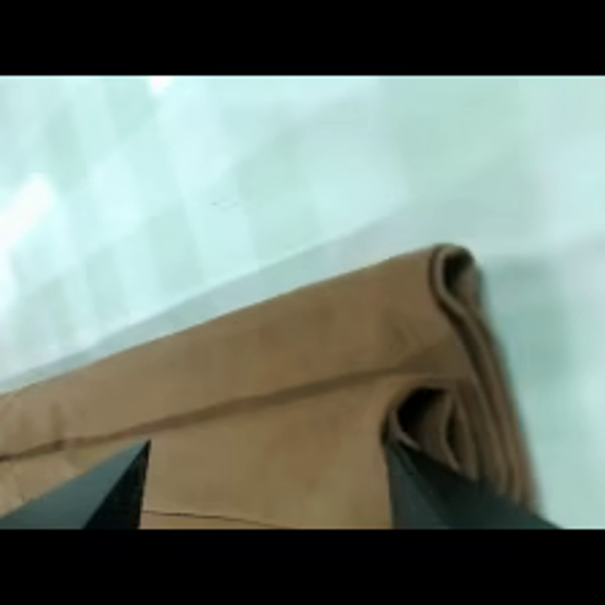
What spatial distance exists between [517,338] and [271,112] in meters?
0.123

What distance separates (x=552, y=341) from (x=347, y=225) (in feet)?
0.263

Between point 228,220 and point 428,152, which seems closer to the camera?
point 428,152

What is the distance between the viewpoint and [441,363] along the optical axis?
0.191 metres

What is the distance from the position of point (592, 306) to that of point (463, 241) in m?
0.041

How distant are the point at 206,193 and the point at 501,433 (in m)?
0.161

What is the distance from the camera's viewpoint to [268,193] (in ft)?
0.812

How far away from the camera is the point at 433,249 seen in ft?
0.613

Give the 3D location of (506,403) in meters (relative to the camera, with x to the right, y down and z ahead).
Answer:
(0.075, 0.021, 0.190)

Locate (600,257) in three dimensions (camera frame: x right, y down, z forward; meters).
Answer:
(0.089, -0.021, 0.163)

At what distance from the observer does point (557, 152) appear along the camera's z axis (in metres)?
0.164

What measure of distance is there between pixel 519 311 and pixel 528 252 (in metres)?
0.018

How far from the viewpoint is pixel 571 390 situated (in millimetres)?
178

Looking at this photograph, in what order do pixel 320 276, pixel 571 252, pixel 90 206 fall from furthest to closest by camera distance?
1. pixel 90 206
2. pixel 320 276
3. pixel 571 252

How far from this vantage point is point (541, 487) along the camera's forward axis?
192 mm

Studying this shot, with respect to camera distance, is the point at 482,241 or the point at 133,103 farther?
the point at 133,103

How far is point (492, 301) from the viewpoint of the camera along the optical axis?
0.188 m

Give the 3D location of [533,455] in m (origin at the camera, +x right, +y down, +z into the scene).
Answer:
(0.083, 0.037, 0.191)

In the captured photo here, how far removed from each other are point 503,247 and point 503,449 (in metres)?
0.062

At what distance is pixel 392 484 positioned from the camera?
18.8 centimetres

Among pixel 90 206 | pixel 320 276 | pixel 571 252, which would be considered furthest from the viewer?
pixel 90 206

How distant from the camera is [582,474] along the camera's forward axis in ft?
0.596

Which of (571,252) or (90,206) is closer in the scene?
(571,252)
